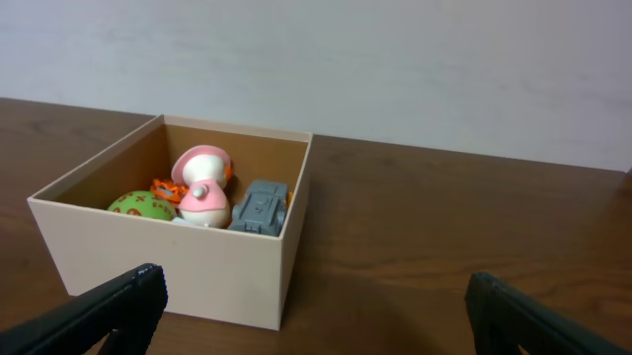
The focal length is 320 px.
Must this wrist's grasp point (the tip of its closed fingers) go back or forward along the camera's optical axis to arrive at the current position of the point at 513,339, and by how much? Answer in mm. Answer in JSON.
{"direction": "back", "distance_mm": 19}

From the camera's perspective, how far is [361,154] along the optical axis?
57.0 cm

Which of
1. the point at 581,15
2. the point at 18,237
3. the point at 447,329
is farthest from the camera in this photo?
the point at 581,15

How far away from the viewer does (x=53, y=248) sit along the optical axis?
23.9 centimetres

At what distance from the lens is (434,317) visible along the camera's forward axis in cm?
28.9

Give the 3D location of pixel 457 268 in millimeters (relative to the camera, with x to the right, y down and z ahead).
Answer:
(155, 100, 343)

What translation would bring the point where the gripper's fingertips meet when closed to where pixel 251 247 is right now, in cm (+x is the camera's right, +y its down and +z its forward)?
(-4.1, 1.3, 12.0)

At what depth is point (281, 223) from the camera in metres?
0.288

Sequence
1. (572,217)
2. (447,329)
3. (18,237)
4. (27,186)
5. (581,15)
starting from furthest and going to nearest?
(581,15)
(572,217)
(27,186)
(18,237)
(447,329)

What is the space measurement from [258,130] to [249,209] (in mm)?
123

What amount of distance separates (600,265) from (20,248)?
0.630m

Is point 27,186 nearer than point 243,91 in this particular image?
Yes

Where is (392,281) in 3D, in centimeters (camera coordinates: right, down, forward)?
(8.0, 10.6, 32.1)

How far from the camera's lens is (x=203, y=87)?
0.587 metres

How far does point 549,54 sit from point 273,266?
55.3cm

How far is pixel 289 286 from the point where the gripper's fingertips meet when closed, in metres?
0.226

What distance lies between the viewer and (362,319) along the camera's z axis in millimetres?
282

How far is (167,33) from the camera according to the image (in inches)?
21.42

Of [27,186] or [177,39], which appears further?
[177,39]

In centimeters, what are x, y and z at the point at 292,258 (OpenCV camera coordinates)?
(-2.0, 8.0, 31.0)

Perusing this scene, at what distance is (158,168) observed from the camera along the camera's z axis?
371mm

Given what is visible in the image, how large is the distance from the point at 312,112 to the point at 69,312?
54.1cm

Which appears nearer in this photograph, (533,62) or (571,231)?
(571,231)

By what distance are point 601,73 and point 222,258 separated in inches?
25.31

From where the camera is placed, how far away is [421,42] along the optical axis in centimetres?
50.7

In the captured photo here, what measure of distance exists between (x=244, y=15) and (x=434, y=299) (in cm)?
48.8

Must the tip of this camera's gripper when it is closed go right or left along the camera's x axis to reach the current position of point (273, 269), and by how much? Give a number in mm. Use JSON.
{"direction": "left", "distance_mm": 28}
